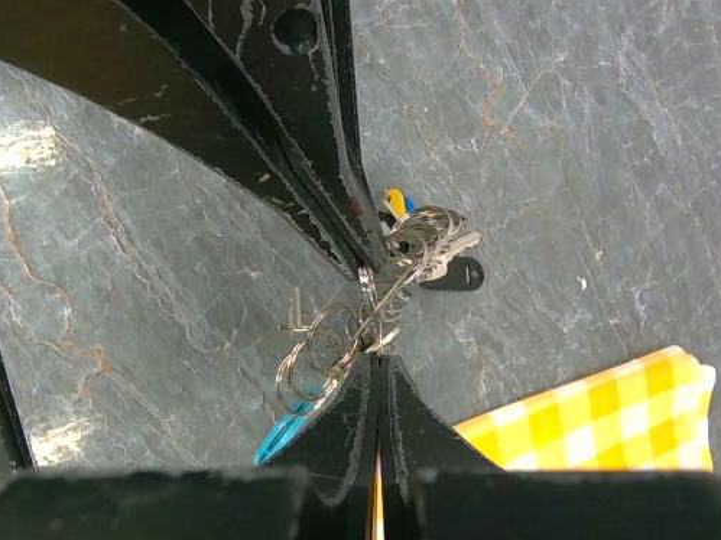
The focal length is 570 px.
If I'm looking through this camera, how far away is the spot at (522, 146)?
approximately 38.0 cm
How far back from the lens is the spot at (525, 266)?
approximately 37.7 cm
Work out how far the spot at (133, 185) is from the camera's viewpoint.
approximately 29.1 cm
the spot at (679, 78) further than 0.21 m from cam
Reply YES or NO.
YES
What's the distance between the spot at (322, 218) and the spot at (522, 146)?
approximately 28.1 cm
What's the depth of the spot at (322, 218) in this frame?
approximately 13.6 cm
